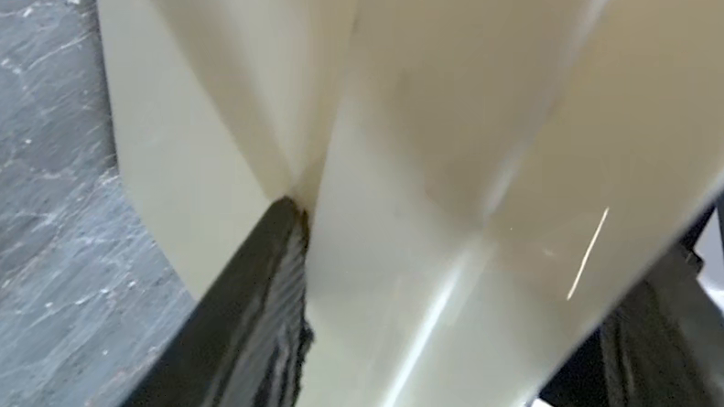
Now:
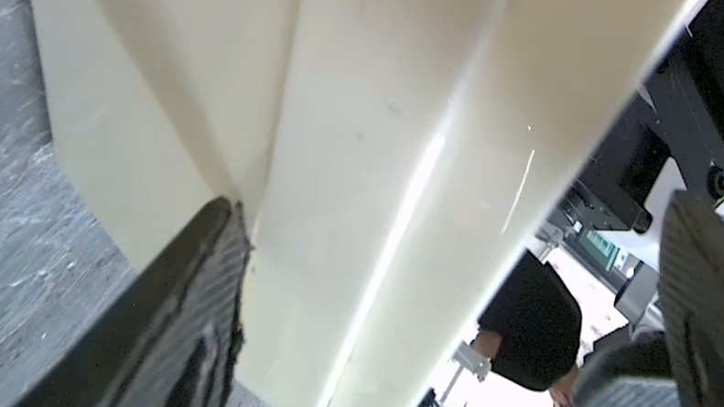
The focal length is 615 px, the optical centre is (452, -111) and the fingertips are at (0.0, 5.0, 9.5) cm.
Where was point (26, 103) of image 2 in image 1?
[93, 128]
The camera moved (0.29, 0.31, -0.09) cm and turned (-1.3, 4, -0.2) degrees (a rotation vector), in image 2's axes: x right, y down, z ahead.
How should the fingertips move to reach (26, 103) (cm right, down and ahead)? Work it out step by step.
In image 1: (93, 128)
Lens distortion: small, but non-square pixels can throw off triangulation
Depth by eye ≈ 13.3 cm
Right of the camera ≈ -9.2 cm
Down from the camera ≈ 4.4 cm
From the fingertips = (right, down, depth) - fingertips = (-9.2, 4.4, 13.3) - (0.0, 5.0, 9.5) = (-9.2, -0.6, 3.8) cm
Between the fingers? no
